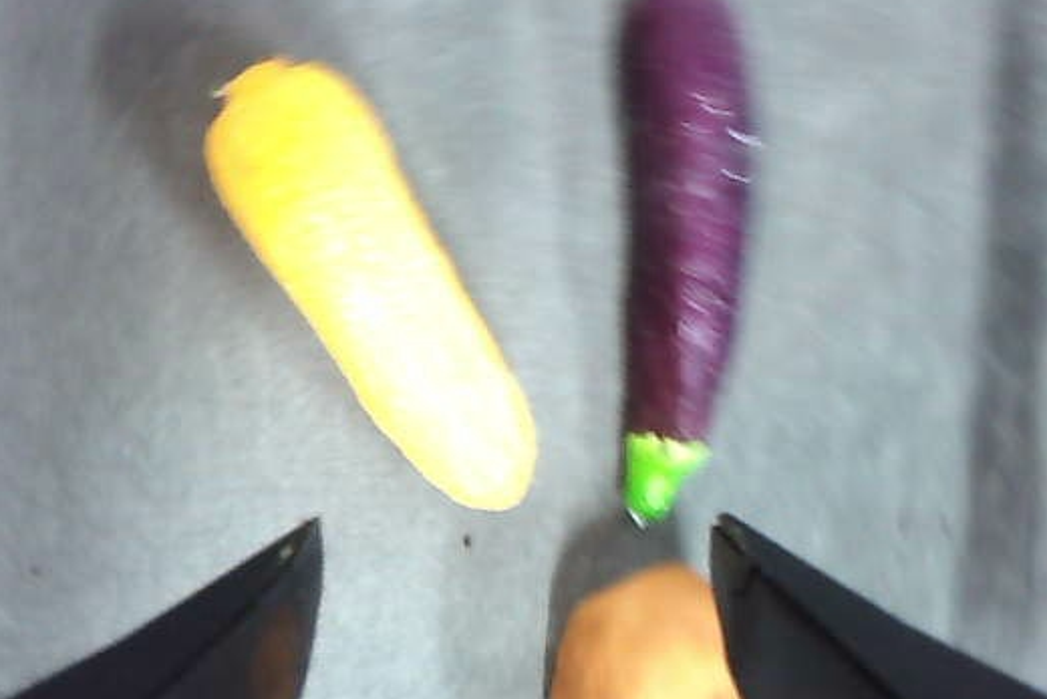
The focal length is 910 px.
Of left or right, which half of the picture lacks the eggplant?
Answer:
left
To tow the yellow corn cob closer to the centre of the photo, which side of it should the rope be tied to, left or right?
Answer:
right
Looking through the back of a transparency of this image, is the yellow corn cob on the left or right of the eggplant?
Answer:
right
